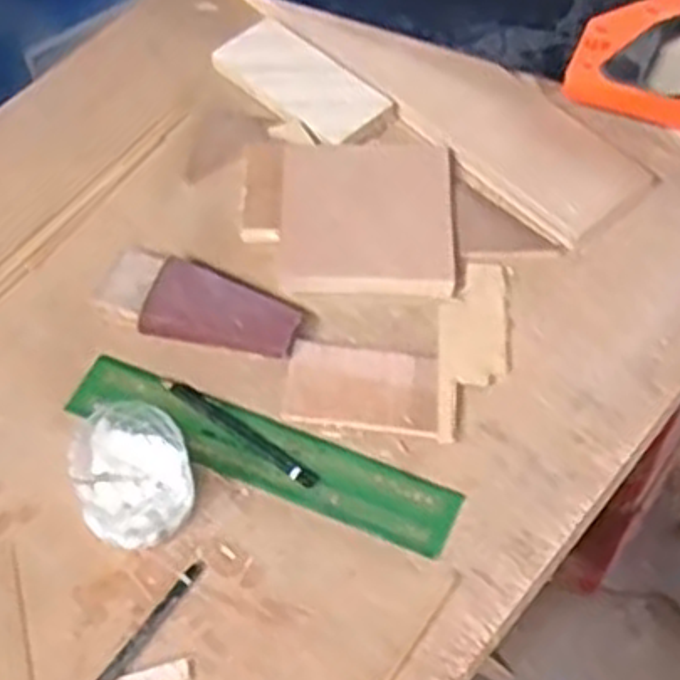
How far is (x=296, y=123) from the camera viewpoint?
31.22 inches

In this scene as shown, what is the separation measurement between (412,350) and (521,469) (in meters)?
0.106

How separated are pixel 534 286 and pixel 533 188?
81 mm

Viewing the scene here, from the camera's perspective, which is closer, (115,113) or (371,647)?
(371,647)

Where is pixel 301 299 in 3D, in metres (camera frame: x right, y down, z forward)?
(-0.026, -0.026, 0.726)

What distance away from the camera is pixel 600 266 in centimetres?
74.9

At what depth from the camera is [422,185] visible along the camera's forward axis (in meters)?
0.765

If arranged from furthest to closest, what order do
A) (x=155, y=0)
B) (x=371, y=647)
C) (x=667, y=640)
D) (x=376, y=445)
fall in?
(x=667, y=640), (x=155, y=0), (x=376, y=445), (x=371, y=647)

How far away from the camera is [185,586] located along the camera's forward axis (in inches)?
24.18

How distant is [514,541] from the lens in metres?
0.633

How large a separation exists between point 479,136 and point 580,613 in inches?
32.21

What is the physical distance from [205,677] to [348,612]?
0.088 m

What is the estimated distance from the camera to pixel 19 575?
0.621 metres

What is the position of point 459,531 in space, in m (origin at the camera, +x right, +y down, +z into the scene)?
(0.071, 0.114, 0.637)

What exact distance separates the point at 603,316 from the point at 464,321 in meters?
0.095

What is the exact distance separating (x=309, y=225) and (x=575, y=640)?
861 mm

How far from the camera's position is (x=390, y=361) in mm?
697

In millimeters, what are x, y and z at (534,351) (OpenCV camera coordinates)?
(127, 8, 708)

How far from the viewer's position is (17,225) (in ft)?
2.492

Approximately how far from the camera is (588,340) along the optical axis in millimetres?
715

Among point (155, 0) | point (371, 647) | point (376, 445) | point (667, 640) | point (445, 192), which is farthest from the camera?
point (667, 640)

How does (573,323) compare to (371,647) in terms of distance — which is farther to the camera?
(573,323)

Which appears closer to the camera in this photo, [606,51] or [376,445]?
[376,445]
